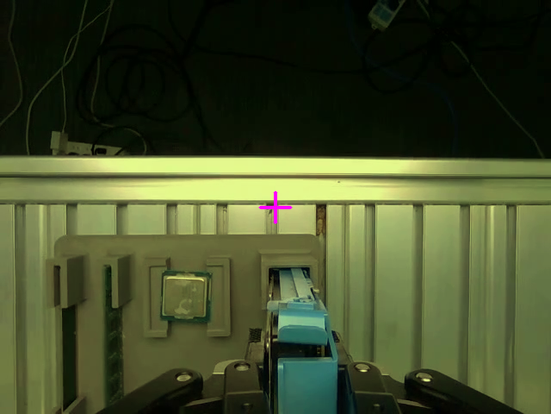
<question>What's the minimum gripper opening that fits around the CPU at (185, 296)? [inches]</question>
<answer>Around 1.4 in across.</answer>
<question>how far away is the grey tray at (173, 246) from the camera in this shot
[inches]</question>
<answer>The grey tray at (173, 246) sits about 10.3 in away.</answer>
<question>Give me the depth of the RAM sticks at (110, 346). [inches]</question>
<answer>The depth is 9.6 in.</answer>
